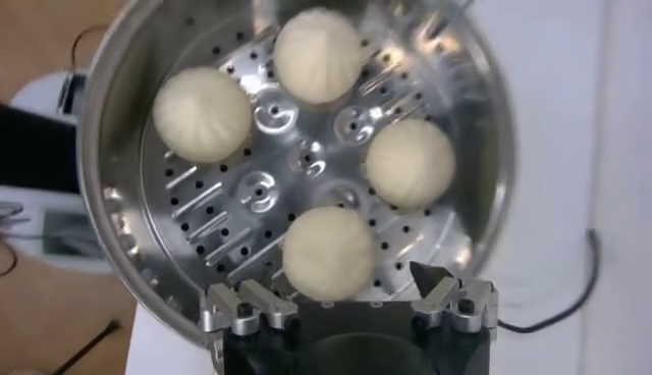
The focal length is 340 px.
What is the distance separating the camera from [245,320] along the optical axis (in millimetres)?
141

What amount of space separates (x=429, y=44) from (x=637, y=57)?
38.1 cm

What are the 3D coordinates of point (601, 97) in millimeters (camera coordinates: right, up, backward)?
(396, 140, -481)

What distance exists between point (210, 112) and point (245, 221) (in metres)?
0.092

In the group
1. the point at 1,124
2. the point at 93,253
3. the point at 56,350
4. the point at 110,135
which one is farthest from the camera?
the point at 56,350

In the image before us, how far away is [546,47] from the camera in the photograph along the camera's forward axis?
1.575ft

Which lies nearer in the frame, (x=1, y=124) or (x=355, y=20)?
(x=355, y=20)

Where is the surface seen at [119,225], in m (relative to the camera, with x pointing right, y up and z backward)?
(-0.140, -0.021, -0.222)

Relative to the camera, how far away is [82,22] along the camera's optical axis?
1.177 metres

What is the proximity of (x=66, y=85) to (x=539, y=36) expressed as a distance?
113.1 cm

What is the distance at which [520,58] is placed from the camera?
1.560ft

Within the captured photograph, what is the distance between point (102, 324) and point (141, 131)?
1.129m

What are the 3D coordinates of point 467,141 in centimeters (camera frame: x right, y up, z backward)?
(10.9, 4.1, -26.3)

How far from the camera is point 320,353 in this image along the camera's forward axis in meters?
0.130

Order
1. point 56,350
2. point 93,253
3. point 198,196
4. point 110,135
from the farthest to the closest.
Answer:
1. point 56,350
2. point 93,253
3. point 198,196
4. point 110,135

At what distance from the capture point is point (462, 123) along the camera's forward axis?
0.268 meters

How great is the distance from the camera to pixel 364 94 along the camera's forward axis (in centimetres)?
29.8

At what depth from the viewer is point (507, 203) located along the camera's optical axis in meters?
0.230

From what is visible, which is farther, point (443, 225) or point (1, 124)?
point (1, 124)

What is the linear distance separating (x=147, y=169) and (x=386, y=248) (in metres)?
0.215

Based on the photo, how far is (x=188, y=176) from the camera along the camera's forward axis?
28.2 centimetres

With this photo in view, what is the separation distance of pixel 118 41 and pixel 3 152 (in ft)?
2.023

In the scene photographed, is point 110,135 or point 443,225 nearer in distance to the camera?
point 110,135
